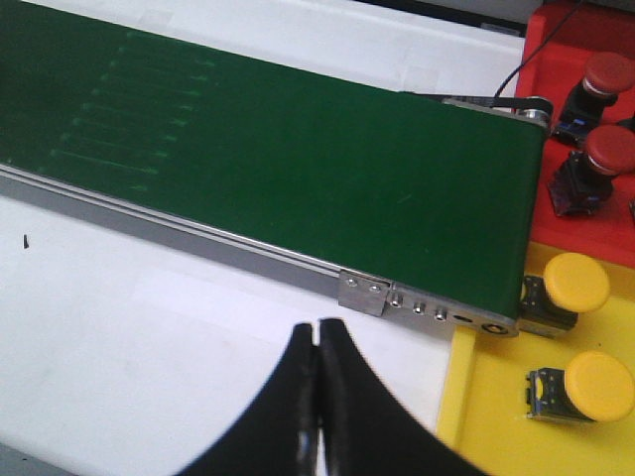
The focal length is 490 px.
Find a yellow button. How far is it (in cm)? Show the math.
Location: (598, 382)
Edge pixels: (599, 352), (599, 420)
Size in pixels = 420 - 352 = 68 px
Real size ≈ 3.6 cm
Distance from the camera = focal length * real size / size in pixels = 490 * 3.6 / 68 = 25.9 cm
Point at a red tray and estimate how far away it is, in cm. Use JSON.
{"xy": [602, 235], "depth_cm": 39.1}
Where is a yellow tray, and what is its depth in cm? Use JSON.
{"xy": [483, 423], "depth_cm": 33.3}
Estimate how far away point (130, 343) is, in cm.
36.4
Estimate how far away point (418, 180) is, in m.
0.339
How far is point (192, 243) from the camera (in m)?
0.398
